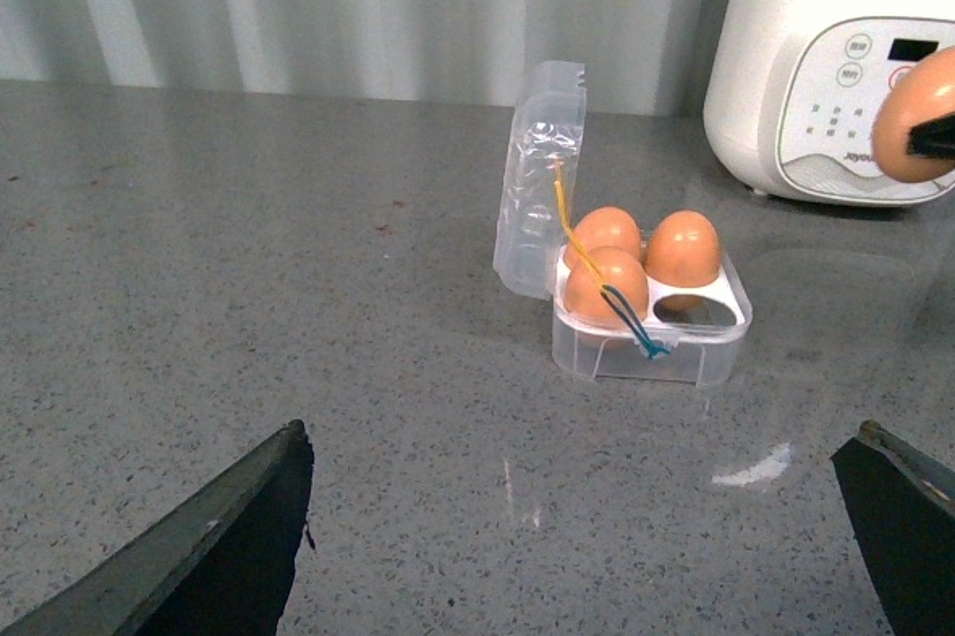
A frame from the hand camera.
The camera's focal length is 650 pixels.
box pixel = [648, 335]
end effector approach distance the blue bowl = No blue bowl in this image.
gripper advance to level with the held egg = 0.17 meters.
